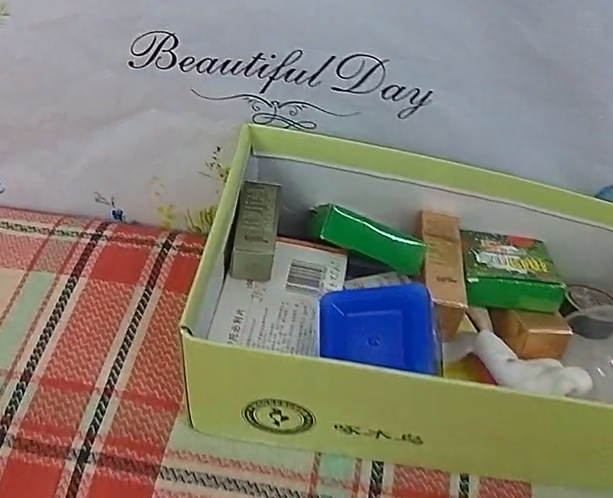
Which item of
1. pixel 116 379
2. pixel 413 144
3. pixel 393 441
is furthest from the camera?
pixel 413 144

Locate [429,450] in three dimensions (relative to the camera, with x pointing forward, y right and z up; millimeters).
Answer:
(310, 63, -101)

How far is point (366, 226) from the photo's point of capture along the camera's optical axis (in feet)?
1.181

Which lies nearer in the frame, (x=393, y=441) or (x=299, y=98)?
(x=393, y=441)

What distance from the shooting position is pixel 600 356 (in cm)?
39.6

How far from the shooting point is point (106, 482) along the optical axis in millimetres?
299

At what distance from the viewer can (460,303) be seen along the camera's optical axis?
34.2 centimetres

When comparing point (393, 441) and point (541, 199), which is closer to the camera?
point (393, 441)

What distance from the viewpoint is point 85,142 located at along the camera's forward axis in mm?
398

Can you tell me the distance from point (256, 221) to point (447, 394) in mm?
146

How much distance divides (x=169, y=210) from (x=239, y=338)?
0.141m

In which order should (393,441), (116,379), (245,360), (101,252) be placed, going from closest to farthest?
1. (245,360)
2. (393,441)
3. (116,379)
4. (101,252)

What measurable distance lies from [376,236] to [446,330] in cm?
6.6

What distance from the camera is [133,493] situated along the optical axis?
0.297 metres

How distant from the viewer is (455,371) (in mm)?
340

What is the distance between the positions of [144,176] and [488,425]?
266 millimetres

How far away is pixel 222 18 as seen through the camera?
1.089 ft

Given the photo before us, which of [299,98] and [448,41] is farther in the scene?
[299,98]

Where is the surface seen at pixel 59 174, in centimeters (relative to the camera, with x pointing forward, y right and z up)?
(41.9, -16.9, 5.6)

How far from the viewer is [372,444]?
0.313 m

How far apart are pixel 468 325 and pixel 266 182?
0.149 m

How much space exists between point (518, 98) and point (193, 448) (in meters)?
0.262

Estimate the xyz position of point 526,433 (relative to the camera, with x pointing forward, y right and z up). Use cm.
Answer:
(28.7, 10.6, -8.6)
